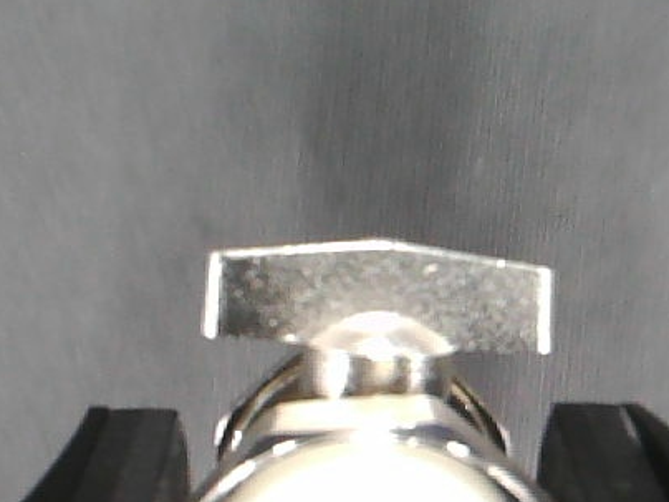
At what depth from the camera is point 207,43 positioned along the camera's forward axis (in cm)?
28.7

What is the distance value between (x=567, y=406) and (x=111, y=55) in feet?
0.747

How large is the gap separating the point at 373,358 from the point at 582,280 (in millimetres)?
187

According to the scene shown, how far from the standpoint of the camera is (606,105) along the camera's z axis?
0.925ft

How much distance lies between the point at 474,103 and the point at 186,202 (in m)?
0.106

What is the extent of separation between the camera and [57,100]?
0.943 feet

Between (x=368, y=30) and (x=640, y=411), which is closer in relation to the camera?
(x=640, y=411)

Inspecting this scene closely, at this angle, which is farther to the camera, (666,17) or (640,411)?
(666,17)

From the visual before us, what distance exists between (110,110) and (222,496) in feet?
0.712

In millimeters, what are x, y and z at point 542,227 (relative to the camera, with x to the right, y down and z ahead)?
(72, -8, 280)

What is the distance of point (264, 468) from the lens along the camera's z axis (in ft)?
0.310

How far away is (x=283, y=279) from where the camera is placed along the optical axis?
4.67 inches

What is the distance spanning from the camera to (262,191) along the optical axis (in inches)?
11.13

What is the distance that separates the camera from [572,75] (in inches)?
11.14

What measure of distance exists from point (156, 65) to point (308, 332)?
194 mm

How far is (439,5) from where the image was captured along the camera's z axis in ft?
0.933

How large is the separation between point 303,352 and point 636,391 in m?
0.194

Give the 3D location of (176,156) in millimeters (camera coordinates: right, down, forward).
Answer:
(-54, -33, 285)

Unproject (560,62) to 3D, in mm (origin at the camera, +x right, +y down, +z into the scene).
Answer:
(79, -66, 283)

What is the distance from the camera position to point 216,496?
94 mm
